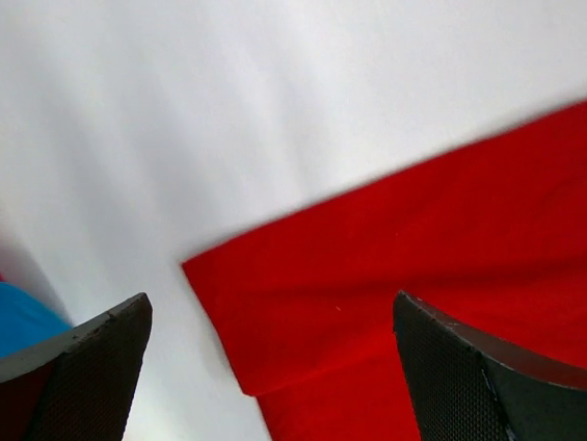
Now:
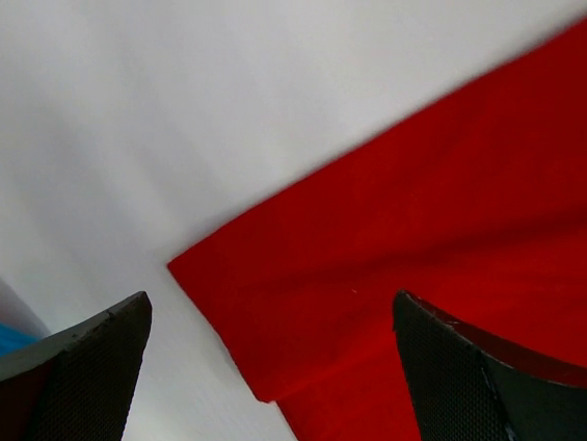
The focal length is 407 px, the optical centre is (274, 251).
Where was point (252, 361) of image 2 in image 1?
[242, 358]
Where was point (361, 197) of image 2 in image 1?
[353, 229]
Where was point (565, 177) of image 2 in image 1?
[522, 237]
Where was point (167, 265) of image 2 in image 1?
[181, 265]
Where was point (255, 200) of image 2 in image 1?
[264, 219]
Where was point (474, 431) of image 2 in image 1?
on the gripper
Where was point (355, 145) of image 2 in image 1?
[354, 186]
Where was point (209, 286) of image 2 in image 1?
[213, 288]
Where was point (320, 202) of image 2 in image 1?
[319, 229]
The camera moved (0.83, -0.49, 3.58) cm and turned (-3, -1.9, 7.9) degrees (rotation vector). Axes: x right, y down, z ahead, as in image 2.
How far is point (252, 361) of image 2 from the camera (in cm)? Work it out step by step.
Same point in image 1: (242, 358)
Lens distortion: small
Corrected for the turn = (242, 358) rotated by (3, 1.9, -7.9) degrees = (269, 338)
Disparity in y = 338 - 361 = -23 px
Pixels from centre = 338 - 251 = 87 px
Depth = (focal length * move down - pixels from centre * move ahead) / disparity = (407 * (-0.49) - 87 * 3.58) / (-23) = (-199.43 - 311.46) / (-23) = -510.89 / (-23) = 22.2 cm
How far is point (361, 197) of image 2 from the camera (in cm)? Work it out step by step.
Same point in image 1: (353, 229)
Lens distortion: small
Corrected for the turn = (353, 229) rotated by (3, 1.9, -7.9) degrees = (362, 196)
Disparity in x = 362 - 361 = 1 px, too small to triangulate
Depth by eye ≈ 21.0 cm
